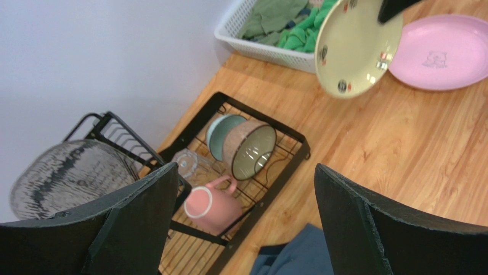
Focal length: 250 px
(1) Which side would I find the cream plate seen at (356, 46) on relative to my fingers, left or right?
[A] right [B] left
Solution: [A] right
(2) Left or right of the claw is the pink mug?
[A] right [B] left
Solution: [B] left
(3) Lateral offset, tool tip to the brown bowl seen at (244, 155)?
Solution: left 7 mm
